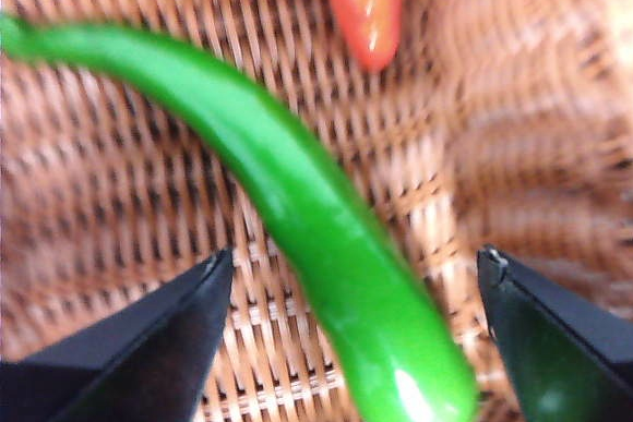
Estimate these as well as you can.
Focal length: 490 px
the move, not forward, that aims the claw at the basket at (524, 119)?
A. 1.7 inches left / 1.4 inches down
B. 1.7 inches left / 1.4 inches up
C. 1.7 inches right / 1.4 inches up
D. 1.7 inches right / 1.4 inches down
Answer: C. 1.7 inches right / 1.4 inches up
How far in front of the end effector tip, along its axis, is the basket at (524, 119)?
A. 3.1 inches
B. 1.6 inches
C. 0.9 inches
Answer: C. 0.9 inches
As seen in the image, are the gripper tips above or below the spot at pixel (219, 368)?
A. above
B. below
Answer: A. above
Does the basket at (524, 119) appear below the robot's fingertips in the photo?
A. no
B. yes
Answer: A. no
